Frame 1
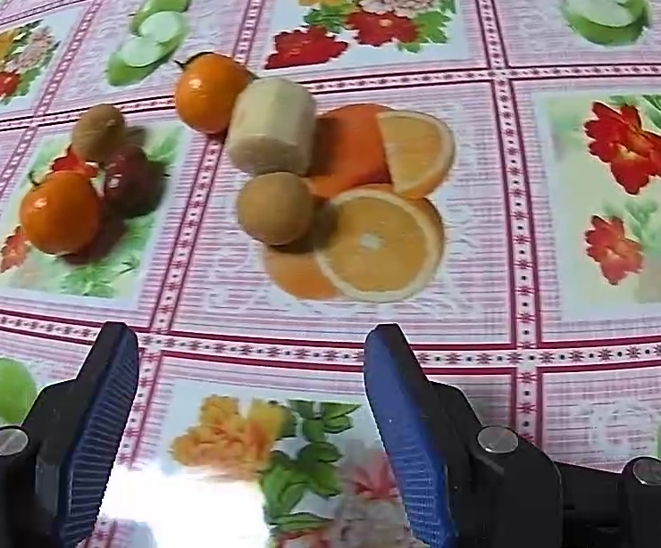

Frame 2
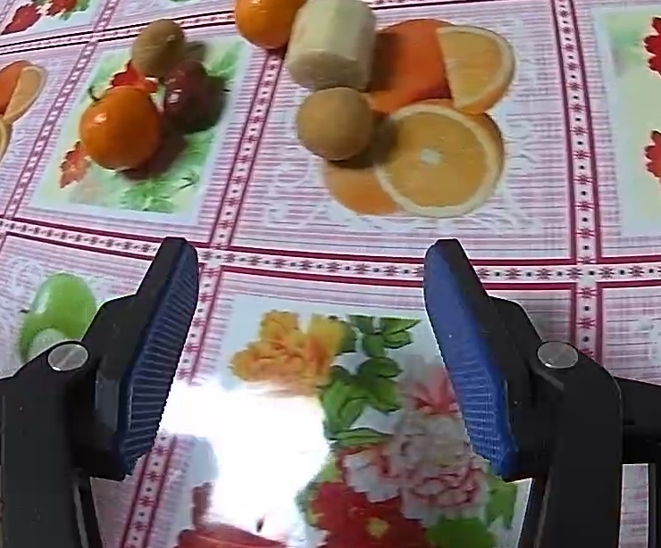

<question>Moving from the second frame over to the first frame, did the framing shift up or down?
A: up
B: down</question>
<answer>A</answer>
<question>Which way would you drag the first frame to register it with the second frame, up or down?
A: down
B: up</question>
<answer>B</answer>
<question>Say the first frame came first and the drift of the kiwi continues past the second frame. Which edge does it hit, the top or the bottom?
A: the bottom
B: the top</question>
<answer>B</answer>
